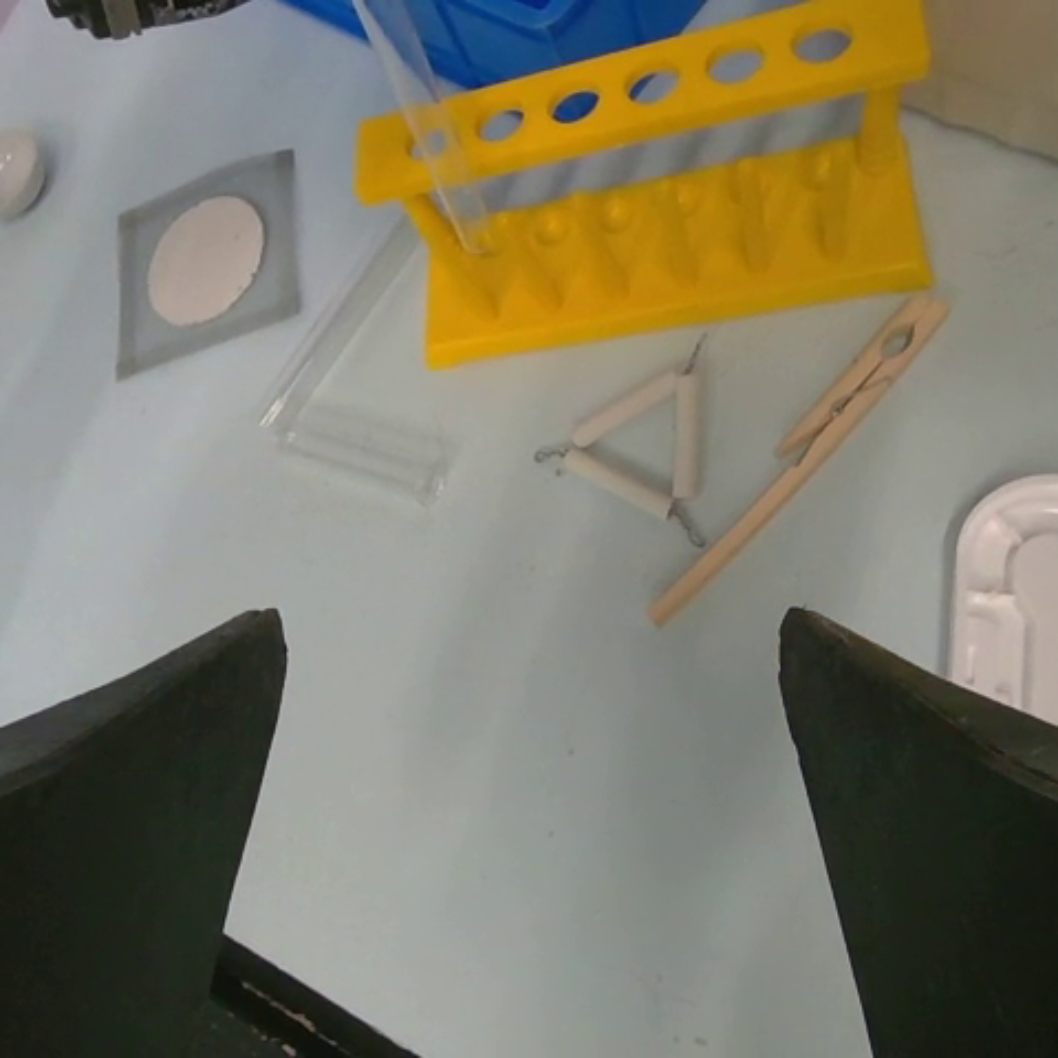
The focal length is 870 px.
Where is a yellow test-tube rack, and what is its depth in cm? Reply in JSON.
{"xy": [805, 225], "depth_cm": 38.1}
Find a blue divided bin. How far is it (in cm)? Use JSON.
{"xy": [483, 42], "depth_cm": 42.4}
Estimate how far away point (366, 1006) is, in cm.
35.6
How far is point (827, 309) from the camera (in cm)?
38.1
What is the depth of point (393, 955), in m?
0.36
